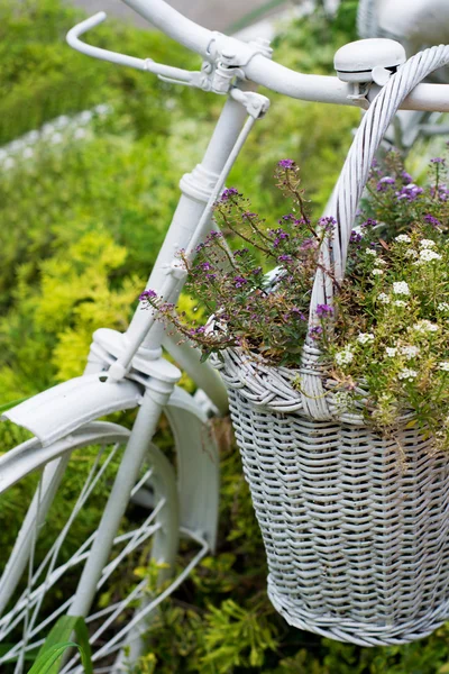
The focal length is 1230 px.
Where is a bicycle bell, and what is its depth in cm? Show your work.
Pixel: (369, 61)
Edge pixels: (335, 66), (404, 54)
Apparent size = √((404 - 335)² + (66 - 54)²) = 70 px
Real size ≈ 5.5 cm
Depth = focal length · real size / apparent size = 1230 · 5.5 / 70 = 96.6 cm
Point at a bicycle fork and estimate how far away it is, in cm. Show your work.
Pixel: (124, 485)
Edge pixels: (76, 613), (168, 364)
Apparent size = √((168 - 76)² + (613 - 364)²) = 265 px
Real size ≈ 25.6 cm
Depth = focal length · real size / apparent size = 1230 · 25.6 / 265 = 118.8 cm
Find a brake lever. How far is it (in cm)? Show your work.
Pixel: (131, 60)
Edge pixels: (69, 30), (209, 89)
Apparent size = √((209 - 69)² + (89 - 30)²) = 152 px
Real size ≈ 13.7 cm
Depth = focal length · real size / apparent size = 1230 · 13.7 / 152 = 110.9 cm
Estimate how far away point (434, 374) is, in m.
0.928
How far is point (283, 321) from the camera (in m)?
0.990
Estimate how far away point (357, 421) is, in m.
0.947
